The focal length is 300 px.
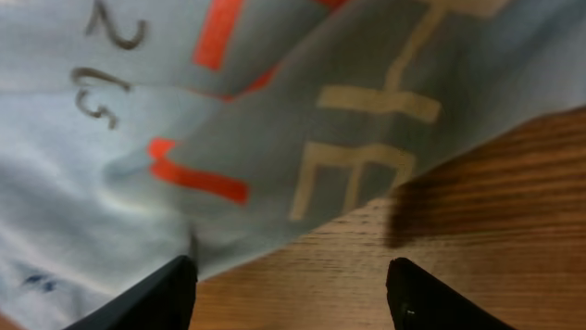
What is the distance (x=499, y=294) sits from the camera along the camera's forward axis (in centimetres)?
10.5

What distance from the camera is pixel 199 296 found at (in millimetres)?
136

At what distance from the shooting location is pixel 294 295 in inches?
4.92

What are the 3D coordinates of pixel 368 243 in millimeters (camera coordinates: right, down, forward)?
(27, 28, 108)

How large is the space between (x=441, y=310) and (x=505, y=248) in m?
0.051

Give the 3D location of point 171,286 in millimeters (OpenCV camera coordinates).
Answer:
(-31, 31, 77)

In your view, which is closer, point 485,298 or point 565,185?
point 565,185

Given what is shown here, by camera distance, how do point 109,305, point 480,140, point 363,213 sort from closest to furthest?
point 109,305
point 480,140
point 363,213

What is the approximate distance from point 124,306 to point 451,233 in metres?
0.095

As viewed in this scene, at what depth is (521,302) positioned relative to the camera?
4.12 inches

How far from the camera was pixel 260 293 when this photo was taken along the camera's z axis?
5.03 inches

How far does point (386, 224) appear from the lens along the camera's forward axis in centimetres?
10.3

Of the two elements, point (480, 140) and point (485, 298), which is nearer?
point (480, 140)

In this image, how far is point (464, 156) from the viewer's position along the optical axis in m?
0.088

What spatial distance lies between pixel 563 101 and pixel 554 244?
1.85 inches

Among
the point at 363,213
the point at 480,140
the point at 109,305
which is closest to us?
the point at 109,305

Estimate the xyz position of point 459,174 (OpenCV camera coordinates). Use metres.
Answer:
(0.050, 0.003, 0.090)

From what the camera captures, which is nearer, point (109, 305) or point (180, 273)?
point (109, 305)

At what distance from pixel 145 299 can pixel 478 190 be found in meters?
0.095

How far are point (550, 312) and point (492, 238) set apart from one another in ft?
0.122

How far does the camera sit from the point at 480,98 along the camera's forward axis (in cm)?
7.3

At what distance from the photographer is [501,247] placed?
0.098 m

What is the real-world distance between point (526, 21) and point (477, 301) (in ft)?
0.303
